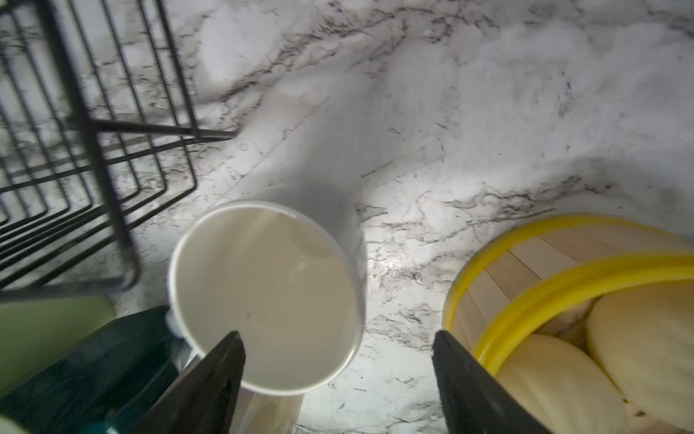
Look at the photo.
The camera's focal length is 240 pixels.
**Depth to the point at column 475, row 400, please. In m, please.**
0.071

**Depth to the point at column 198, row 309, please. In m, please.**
0.113

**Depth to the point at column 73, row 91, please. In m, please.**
0.066

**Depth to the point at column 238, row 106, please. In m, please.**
0.185

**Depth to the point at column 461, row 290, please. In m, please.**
0.175

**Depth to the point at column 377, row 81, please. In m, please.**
0.165

